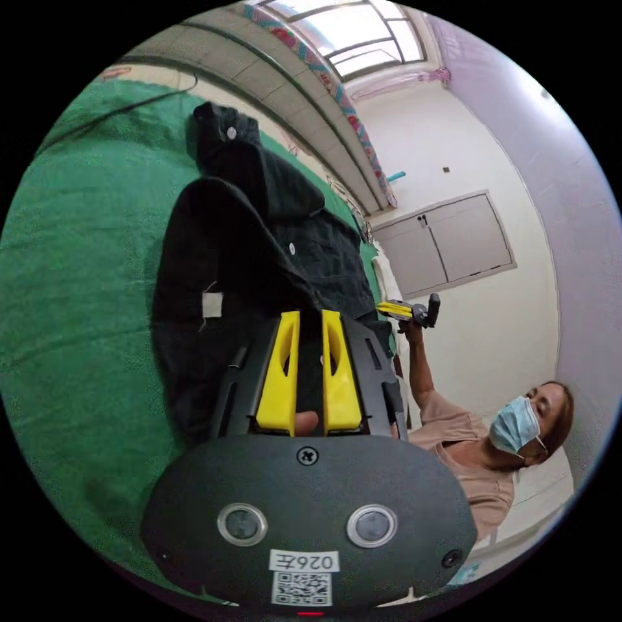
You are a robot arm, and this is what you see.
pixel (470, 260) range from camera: 1.793 m
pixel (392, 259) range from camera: 2.323 m
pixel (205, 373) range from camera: 0.125 m
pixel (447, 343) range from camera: 2.039 m
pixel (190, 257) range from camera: 0.126 m
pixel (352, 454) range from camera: 0.046 m
